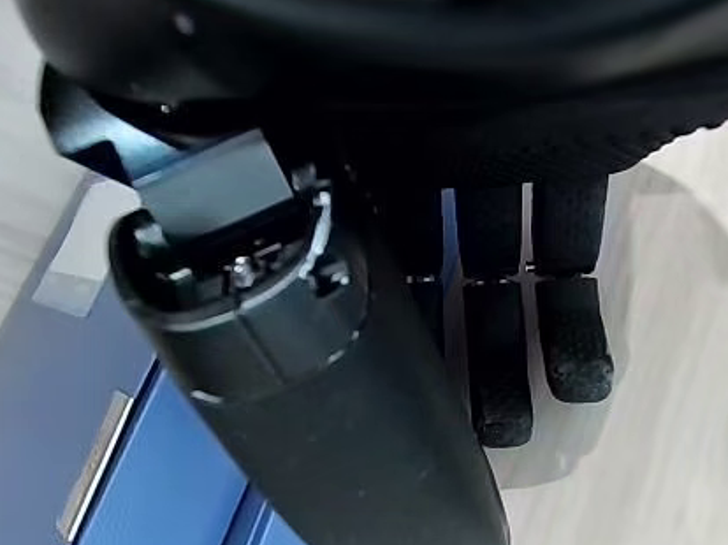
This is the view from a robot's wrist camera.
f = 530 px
**Question:** Determine whether the spot at column 486, row 125 is positioned at a distance of less than 34 millimetres from the camera. (Y/N)
**Answer:** N

**Question:** Can you estimate how far the spot at column 568, row 109 is from the spot at column 679, row 512, in mm?
**Answer:** 108 millimetres

**Question:** Tell me how far into the scene the spot at column 7, row 280 sits, measured from the camera. (Unit: mm)
**Answer:** 316 millimetres

**Question:** The spot at column 709, row 305 vs the spot at column 568, row 109, which is nearer the lens?
**Answer:** The spot at column 568, row 109

**Question:** Estimate the depth separation of the spot at column 106, row 505 relative to the spot at column 493, row 176. (Unit: mm)
**Answer:** 28 millimetres

**Question:** Estimate how far the spot at column 486, row 125 lies from the spot at column 106, row 505 in the physical scene. (Unit: mm)
**Answer:** 108 millimetres

**Question:** So how far away from us is the spot at column 679, row 512 in this picture, in mm?
**Answer:** 116 millimetres

**Question:** Determine the distance from the spot at column 493, row 176 to the spot at column 7, row 280. (Unit: mm)
**Answer:** 320 millimetres

